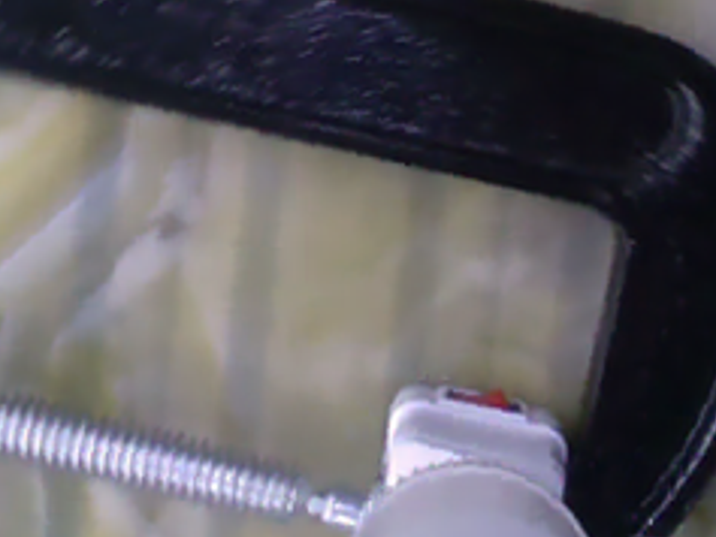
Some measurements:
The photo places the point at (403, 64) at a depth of 13 inches.
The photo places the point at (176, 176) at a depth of 13 inches.
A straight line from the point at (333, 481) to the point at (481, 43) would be 5 inches long.
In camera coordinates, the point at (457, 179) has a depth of 13 inches.
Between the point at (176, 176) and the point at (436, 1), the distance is 3 inches.
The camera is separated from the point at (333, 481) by 14 inches.
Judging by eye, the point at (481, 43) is 13 inches from the camera.
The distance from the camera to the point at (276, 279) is 14 inches.
